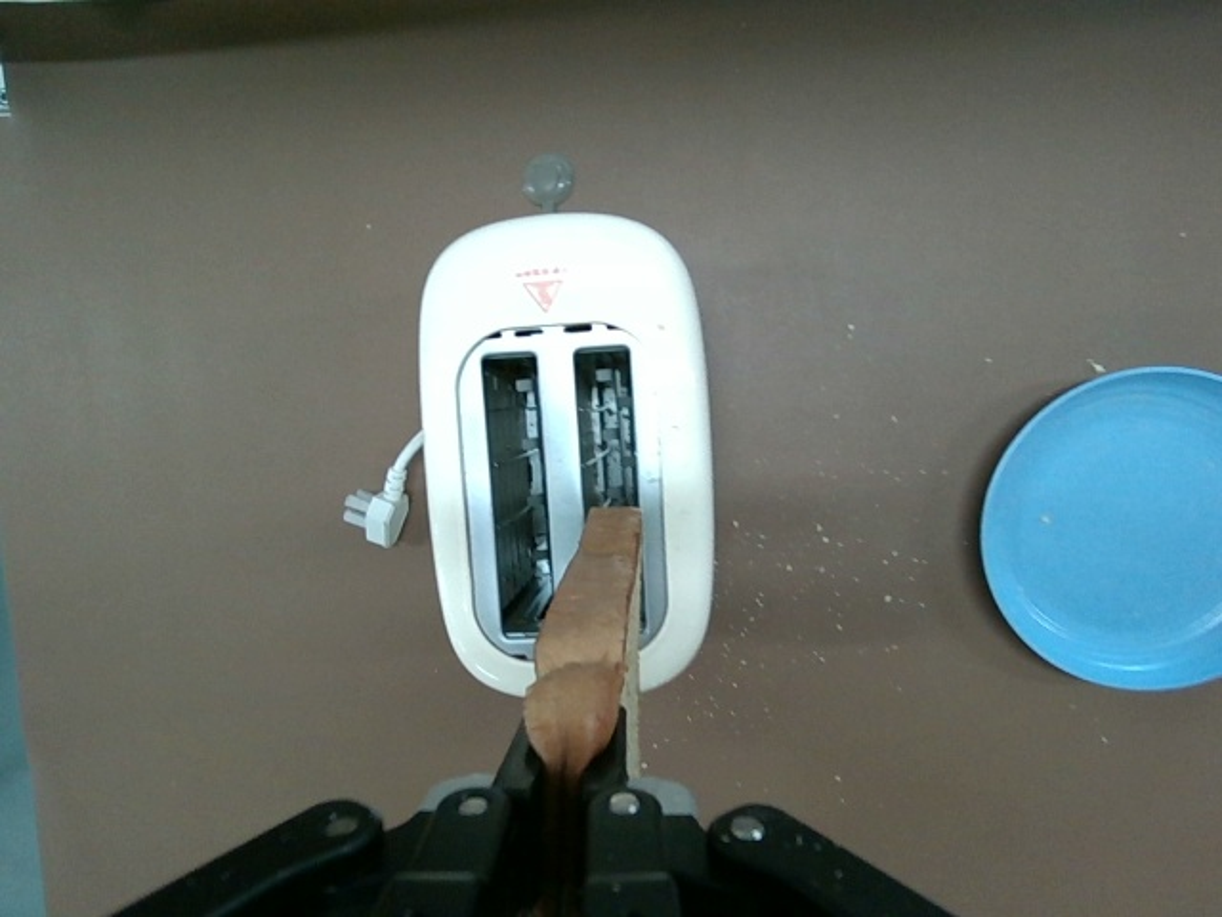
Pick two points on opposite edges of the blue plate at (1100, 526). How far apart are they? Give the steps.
Real size: about 19.0 cm
Edge pixels: (1101, 377), (1101, 682)
Size in pixels = 682 - 377 = 305 px
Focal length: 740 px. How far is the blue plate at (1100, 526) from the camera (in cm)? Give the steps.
Distance from the camera = focal length * real size / size in pixels = 740 * 19.0 / 305 = 46.1 cm
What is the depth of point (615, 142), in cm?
46.6
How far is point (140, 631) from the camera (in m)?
0.524
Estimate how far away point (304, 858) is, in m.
0.102
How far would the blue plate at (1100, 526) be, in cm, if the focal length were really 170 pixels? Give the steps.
Distance from the camera = focal length * real size / size in pixels = 170 * 19.0 / 305 = 10.6 cm
